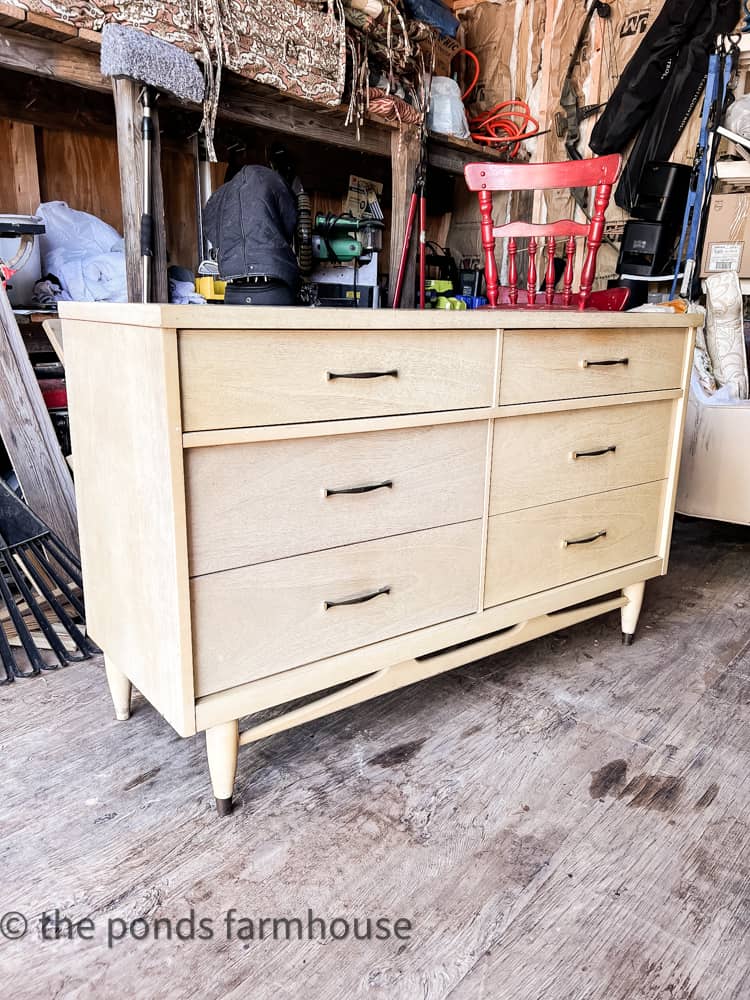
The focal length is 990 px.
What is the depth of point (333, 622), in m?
1.812
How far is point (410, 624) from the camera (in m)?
1.913
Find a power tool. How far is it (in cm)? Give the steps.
Position in the image: (345, 237)
Opposite edges: (313, 238), (382, 236)
Span in the image = √((382 − 313)² + (238 − 236)²) = 69 px
Physical span ≈ 26.0 cm
Depth = focal length × physical span ÷ span in the image = 990 × 26.0 ÷ 69 = 373.0 cm
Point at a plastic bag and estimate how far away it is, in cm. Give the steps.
Position in the image: (83, 254)
Opposite edges: (44, 203), (119, 301)
Span in the image = √((119 − 44)² + (301 − 203)²) = 123 px
Physical span ≈ 36.3 cm
Depth = focal length × physical span ÷ span in the image = 990 × 36.3 ÷ 123 = 292.2 cm
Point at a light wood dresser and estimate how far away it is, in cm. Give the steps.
Position in the image: (360, 493)
Opposite edges: (85, 543), (680, 438)
Span in the image = √((680 − 85)² + (543 − 438)²) = 604 px
Physical span ≈ 110.4 cm
Depth = focal length × physical span ÷ span in the image = 990 × 110.4 ÷ 604 = 181.0 cm
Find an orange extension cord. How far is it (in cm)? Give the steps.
Position in the image: (500, 118)
Opposite edges: (453, 57), (520, 147)
Span in the image = √((520 − 453)² + (147 − 57)²) = 112 px
Physical span ≈ 46.0 cm
Depth = focal length × physical span ÷ span in the image = 990 × 46.0 ÷ 112 = 406.6 cm
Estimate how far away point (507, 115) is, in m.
4.052
